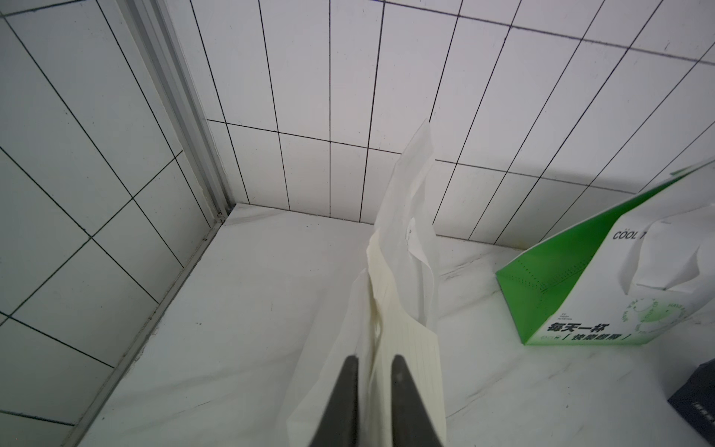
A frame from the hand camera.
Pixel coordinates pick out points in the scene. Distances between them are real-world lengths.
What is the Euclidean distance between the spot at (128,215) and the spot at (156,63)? 17.9cm
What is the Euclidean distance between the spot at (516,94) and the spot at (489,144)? 6.6cm
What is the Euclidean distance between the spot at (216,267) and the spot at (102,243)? 12.0cm
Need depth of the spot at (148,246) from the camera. 34.2cm
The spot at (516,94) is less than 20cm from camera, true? No
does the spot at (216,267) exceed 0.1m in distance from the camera Yes
